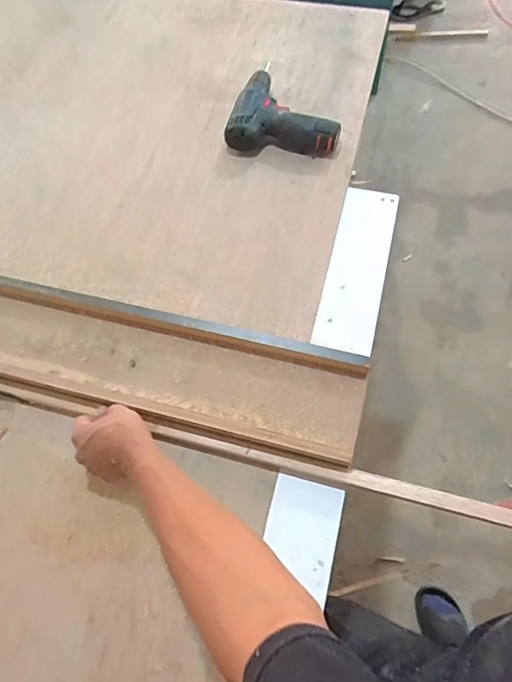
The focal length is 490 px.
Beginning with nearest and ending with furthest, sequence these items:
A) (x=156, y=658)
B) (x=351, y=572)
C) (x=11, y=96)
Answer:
(x=156, y=658)
(x=11, y=96)
(x=351, y=572)

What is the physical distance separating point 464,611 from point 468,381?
0.629 meters

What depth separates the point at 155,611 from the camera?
1.788ft

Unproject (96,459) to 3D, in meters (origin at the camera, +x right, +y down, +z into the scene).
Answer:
(-0.181, 0.135, 0.556)

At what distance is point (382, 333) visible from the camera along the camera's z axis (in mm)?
1535

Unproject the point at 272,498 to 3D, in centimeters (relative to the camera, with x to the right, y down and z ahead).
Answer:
(1.9, 19.0, 59.1)

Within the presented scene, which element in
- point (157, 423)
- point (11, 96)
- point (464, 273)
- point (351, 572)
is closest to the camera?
point (157, 423)

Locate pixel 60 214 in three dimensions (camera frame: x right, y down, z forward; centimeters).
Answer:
(-32.1, -20.7, 80.0)

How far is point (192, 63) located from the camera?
37.52 inches

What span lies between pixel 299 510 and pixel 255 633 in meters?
0.278

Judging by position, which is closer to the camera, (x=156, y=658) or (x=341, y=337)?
(x=156, y=658)

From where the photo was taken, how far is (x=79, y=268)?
0.750m

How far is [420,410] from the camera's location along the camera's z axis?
145.8 centimetres

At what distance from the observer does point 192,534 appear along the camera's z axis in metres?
0.384

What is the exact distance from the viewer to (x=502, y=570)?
124.3 cm

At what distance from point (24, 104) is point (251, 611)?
0.922 m

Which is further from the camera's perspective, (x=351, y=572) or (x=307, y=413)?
(x=351, y=572)

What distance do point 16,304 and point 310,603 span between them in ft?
1.927

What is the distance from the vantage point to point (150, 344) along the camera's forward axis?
2.216 feet

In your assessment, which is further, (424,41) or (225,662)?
(424,41)

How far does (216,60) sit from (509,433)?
4.097 ft

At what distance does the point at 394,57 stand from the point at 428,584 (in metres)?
1.987

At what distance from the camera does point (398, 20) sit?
6.985ft
